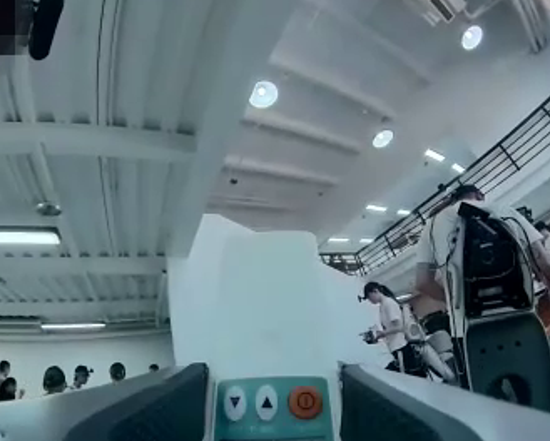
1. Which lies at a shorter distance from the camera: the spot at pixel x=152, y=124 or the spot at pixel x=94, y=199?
The spot at pixel x=152, y=124 is closer to the camera.
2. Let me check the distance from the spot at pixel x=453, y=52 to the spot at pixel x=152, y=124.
About 6.65 meters, straight-line.
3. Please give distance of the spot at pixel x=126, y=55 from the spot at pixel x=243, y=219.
Around 7.25 meters.
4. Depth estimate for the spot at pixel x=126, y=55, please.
I'd estimate 1.18 meters.
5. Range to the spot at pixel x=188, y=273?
Approximately 2.86 meters.
